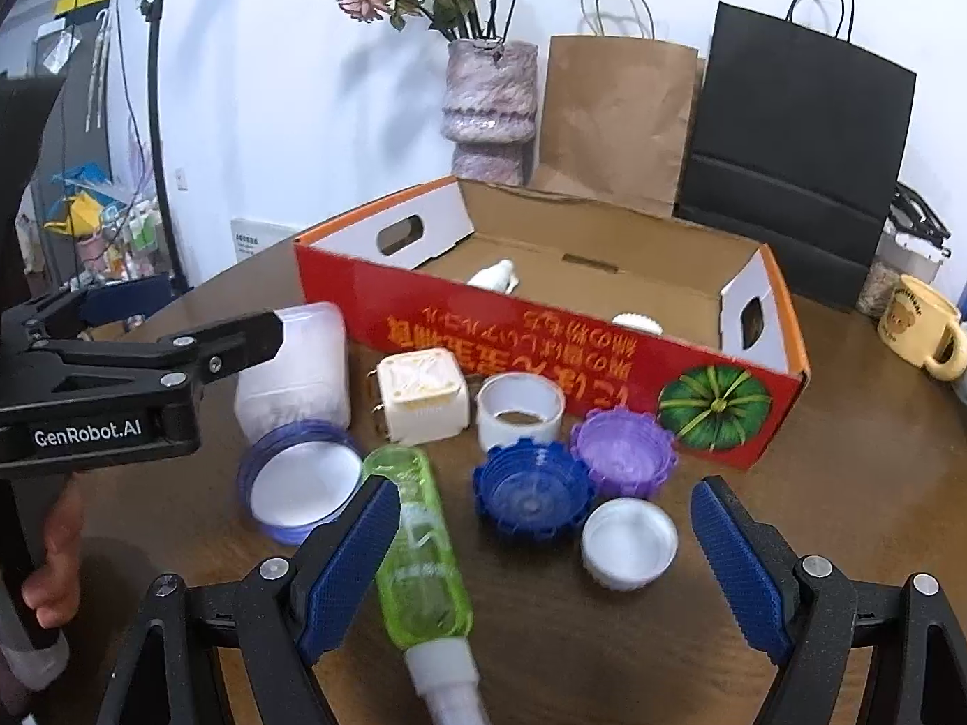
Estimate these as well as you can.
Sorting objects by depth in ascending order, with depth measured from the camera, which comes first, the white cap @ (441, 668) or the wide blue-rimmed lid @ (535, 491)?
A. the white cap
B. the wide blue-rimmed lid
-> A. the white cap
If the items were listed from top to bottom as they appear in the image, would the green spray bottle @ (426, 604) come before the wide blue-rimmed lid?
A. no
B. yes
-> A. no
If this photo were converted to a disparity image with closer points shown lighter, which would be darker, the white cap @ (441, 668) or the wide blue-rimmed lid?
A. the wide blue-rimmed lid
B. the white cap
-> A. the wide blue-rimmed lid
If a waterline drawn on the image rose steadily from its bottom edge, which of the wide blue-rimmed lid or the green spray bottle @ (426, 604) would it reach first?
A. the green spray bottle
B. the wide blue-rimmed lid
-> A. the green spray bottle
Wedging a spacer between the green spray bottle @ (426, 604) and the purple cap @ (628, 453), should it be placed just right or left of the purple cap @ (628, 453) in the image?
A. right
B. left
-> B. left
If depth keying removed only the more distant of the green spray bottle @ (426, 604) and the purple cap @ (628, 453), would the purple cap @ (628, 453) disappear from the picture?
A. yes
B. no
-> A. yes
